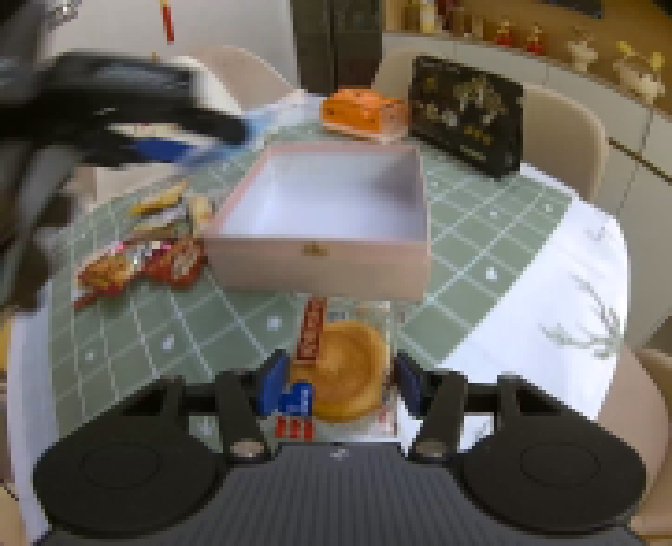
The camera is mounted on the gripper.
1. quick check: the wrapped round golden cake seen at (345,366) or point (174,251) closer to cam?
The wrapped round golden cake seen at (345,366)
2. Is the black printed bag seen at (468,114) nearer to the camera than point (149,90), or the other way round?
Point (149,90)
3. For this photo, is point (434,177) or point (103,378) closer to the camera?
Point (103,378)
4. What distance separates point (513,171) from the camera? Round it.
0.43 m
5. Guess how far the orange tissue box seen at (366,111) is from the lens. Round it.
0.48 m
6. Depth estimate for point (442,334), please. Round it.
0.25 m
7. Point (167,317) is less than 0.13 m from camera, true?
No
